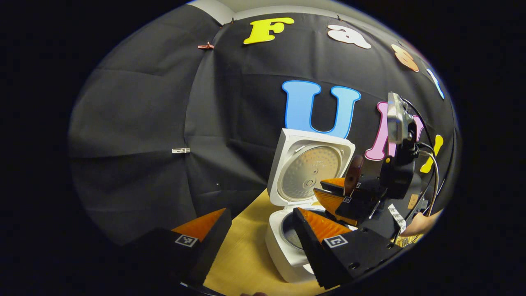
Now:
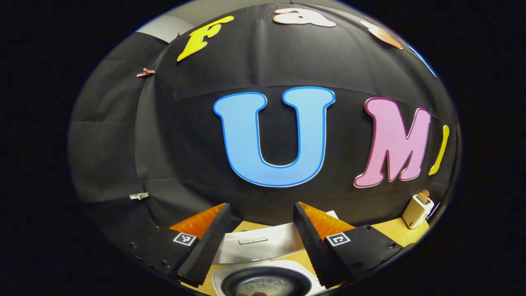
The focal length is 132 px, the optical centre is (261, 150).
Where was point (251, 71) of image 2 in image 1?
[312, 68]
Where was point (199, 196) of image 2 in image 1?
[238, 155]
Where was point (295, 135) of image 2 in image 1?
[333, 114]
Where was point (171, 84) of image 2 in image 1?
[237, 60]
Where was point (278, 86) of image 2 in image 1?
[328, 83]
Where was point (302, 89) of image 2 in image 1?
[343, 87]
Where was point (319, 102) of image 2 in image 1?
[351, 97]
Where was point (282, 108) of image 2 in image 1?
[329, 96]
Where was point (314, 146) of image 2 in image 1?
[344, 123]
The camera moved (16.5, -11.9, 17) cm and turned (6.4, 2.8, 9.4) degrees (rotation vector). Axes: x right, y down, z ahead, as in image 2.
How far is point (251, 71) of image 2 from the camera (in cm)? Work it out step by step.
Match in image 1: (312, 68)
Lens distortion: too large to triangulate
Depth ≈ 32.5 cm
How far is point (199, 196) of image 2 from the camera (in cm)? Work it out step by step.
Match in image 1: (238, 155)
Lens distortion: too large to triangulate
Depth ≈ 55.7 cm
